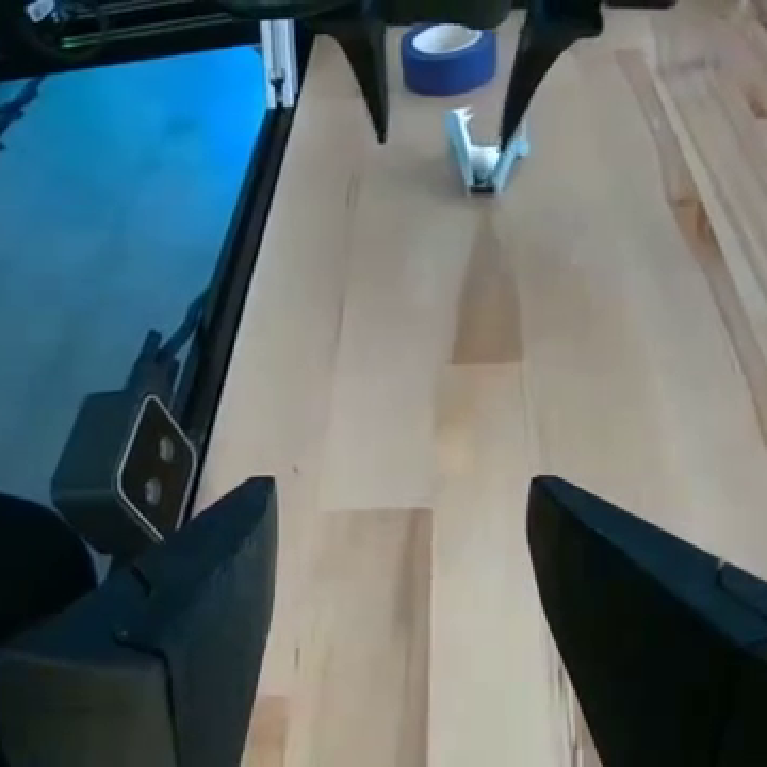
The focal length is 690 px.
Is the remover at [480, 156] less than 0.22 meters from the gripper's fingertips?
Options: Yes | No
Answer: No
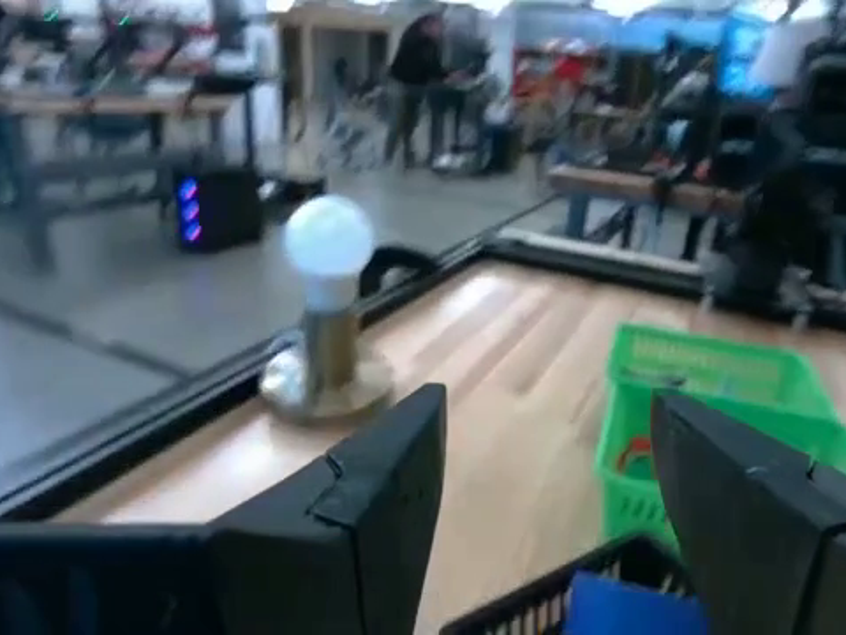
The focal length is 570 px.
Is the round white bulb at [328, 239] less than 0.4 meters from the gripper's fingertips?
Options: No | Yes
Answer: Yes
